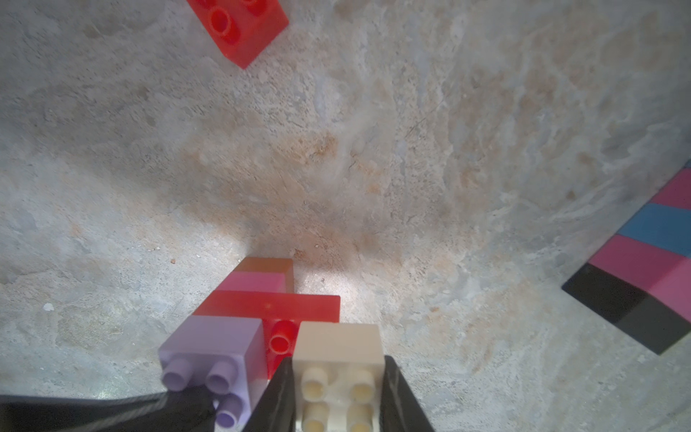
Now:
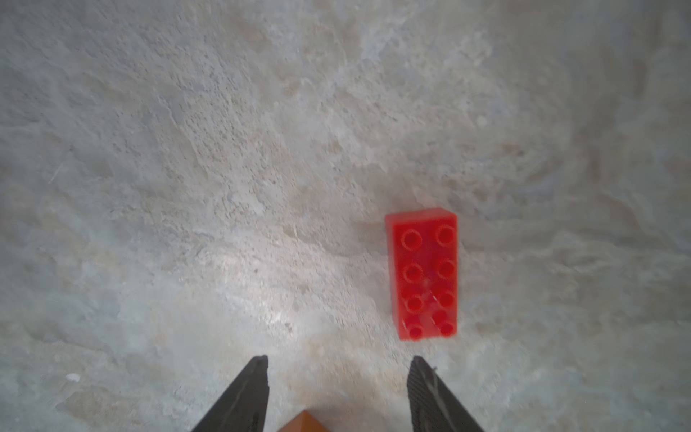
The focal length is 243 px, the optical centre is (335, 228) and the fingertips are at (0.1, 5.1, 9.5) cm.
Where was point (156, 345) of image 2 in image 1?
[78, 239]
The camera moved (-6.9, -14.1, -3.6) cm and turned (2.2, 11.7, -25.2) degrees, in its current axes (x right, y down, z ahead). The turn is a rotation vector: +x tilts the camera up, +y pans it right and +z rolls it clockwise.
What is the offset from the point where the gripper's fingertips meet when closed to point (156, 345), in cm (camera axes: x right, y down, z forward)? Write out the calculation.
Match in image 1: (78, 239)
Lens distortion: small
Corrected for the turn = (78, 239) rotated by (-2.2, -11.7, 25.2) degrees = (-28, 97)
Parallax in y = 97 - 345 = -248 px
Pixels from centre = 97 - 228 = -131 px
Depth = (focal length * move down - pixels from centre * move ahead) / parallax = (243 * (-14.1) - (-131) * (-3.6)) / (-248) = (-3426.3 - 471.6) / (-248) = -3897.9 / (-248) = 15.7 cm
Right of the camera ≈ -11.5 cm
Down from the camera ≈ 7.0 cm
Offset = (right, down, depth) - fingertips = (-11.5, 7.0, 15.7) - (0.1, 5.1, 9.5) = (-11.6, 1.9, 6.2) cm
Between the fingers? no
